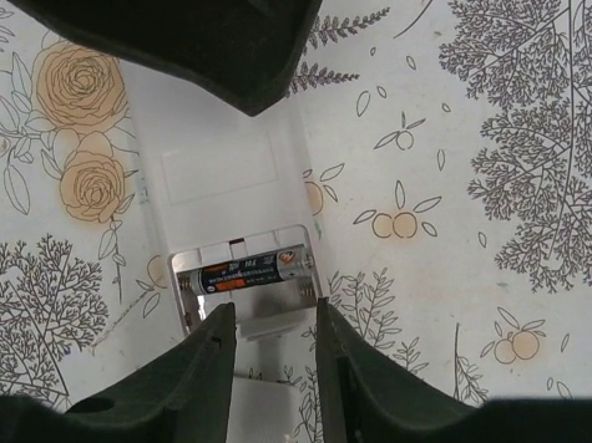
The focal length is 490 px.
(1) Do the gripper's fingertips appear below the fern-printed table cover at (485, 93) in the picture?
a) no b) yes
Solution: b)
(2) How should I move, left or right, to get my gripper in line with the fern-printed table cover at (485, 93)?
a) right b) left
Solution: a)
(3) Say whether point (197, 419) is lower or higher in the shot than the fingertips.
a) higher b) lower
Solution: b)
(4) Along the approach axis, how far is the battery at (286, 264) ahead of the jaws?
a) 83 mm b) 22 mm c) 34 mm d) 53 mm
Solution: b)
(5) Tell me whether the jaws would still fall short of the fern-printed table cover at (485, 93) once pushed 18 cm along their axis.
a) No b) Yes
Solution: a)
